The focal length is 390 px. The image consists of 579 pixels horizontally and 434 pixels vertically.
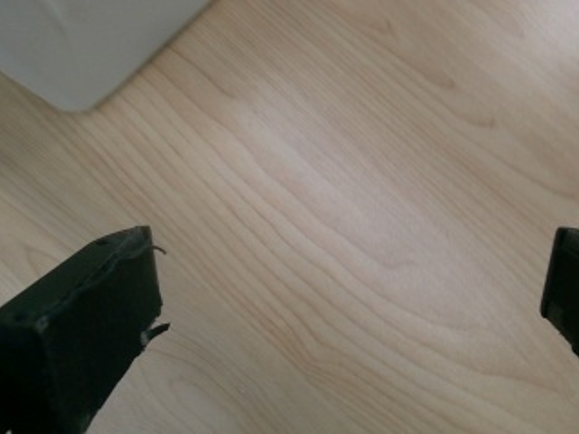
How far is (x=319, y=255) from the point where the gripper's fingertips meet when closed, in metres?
0.099

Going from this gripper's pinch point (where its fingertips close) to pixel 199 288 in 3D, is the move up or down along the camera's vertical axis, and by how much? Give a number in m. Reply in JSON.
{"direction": "down", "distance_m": 0.028}

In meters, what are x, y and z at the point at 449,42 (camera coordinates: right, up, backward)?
(0.096, 0.105, -0.228)

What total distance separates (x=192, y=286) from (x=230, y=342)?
0.035 metres

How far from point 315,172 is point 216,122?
0.060m

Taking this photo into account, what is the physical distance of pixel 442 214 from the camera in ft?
0.709

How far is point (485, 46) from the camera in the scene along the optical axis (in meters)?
0.230

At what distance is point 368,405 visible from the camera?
0.202 m

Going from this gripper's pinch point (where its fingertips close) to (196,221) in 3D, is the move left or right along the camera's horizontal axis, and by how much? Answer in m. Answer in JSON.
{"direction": "left", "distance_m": 0.065}

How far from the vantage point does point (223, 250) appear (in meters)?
0.207

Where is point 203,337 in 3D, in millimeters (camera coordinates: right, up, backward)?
(-43, -61, -202)

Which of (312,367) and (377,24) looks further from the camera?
(377,24)

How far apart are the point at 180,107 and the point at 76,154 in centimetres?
5.8

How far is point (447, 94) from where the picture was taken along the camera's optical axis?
225 millimetres

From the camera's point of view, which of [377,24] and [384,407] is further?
[377,24]

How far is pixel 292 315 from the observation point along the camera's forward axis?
0.205m

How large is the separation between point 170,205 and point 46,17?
119 mm

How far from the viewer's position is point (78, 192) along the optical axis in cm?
20.8

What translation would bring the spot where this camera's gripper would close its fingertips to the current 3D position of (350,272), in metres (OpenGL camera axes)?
(0.016, -0.021, -0.098)

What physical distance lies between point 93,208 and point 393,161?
0.161 meters

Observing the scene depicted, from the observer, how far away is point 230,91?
218mm

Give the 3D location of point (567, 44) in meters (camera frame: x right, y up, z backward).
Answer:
(0.175, 0.109, -0.233)

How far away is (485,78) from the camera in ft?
0.745

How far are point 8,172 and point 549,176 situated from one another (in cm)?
29.7
